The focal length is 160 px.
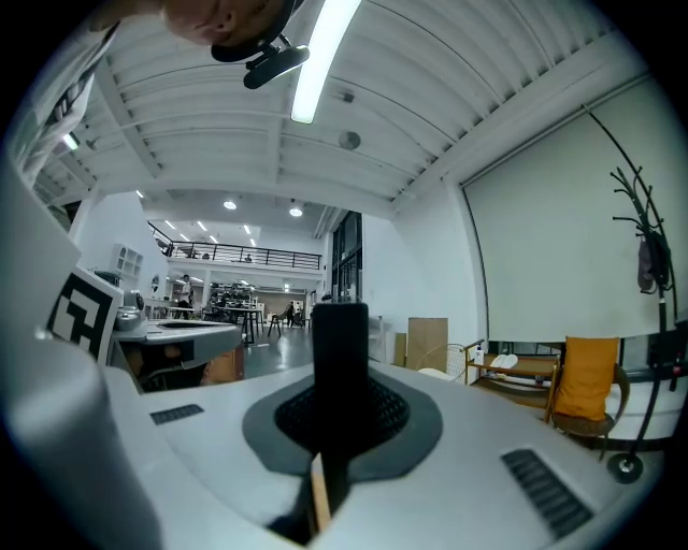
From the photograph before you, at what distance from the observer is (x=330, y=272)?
21.394 feet

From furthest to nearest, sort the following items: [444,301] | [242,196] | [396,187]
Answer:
1. [242,196]
2. [396,187]
3. [444,301]

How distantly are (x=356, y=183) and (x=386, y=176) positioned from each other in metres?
0.45

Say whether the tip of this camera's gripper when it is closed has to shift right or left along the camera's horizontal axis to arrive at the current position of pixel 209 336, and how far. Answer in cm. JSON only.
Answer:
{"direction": "left", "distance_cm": 11.7}

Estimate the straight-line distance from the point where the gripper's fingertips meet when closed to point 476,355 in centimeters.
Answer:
141.6

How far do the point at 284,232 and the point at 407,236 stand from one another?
18.726 feet

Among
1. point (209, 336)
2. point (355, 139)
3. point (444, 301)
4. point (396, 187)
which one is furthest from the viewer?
point (396, 187)

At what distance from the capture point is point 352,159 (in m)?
1.76

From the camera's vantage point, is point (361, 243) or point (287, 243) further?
point (287, 243)

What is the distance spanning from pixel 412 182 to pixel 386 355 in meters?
2.58

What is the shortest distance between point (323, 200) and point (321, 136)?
885 millimetres

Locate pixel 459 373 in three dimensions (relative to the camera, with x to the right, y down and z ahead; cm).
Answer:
(113.8, 95.6, 130.8)

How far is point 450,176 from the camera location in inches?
62.59

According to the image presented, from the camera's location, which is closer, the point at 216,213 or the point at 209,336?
the point at 209,336

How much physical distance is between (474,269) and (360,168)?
6.000 feet

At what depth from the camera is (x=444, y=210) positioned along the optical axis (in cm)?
171.0

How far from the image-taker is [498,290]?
123.9 cm

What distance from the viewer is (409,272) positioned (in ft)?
7.38

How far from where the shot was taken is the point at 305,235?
6798 millimetres

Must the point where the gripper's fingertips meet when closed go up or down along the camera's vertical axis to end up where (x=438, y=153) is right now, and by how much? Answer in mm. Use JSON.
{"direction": "up", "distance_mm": 1600}

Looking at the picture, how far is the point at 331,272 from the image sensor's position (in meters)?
6.53

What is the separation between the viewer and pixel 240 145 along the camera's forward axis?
1.38m

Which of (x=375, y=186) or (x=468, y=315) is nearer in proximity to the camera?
(x=468, y=315)

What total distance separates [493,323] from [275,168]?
2920mm

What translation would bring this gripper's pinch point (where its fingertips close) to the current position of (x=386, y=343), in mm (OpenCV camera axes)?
(623, 951, 2284)

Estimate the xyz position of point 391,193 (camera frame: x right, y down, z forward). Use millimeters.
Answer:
(725, -1371, 2393)

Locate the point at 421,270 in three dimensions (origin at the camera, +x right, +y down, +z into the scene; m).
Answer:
(0.989, -0.114, 2.024)
